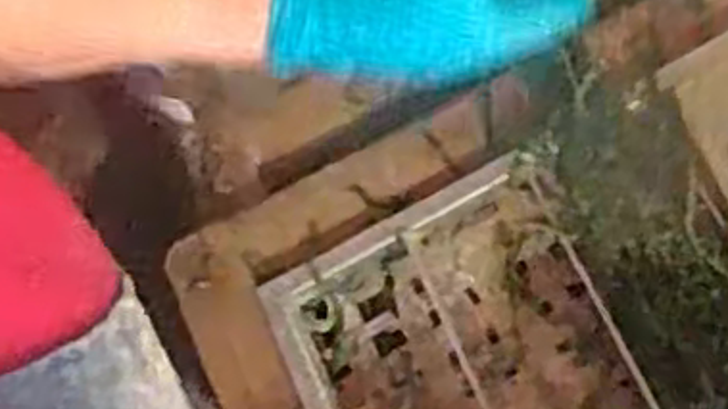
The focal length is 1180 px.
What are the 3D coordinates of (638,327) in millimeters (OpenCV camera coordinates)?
(121, 55, 513)

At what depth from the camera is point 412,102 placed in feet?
1.909

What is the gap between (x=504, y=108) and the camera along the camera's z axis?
1.820ft

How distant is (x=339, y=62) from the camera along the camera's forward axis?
485mm

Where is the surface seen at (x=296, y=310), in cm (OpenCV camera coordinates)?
(-3.1, 4.9, 56.2)

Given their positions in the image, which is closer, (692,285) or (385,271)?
(692,285)

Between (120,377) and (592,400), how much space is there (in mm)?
233

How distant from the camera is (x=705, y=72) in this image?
511 millimetres

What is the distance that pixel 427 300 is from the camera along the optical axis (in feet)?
1.833

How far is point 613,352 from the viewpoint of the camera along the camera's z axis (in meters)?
0.525

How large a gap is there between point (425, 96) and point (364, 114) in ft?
0.115

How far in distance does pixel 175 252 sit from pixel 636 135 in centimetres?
22.7

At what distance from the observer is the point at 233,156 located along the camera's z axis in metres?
0.610

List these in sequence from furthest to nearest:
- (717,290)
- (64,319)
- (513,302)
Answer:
(513,302) > (717,290) > (64,319)

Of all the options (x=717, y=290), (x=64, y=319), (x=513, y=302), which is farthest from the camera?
(x=513, y=302)

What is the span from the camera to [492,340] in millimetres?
547

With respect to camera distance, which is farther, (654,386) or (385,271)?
(385,271)

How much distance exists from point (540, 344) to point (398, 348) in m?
0.067

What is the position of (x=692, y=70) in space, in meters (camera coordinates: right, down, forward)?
(0.147, -0.060, 0.514)

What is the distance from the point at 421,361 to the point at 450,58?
0.153m

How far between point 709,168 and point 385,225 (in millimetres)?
151

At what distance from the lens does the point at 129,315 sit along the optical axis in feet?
1.285
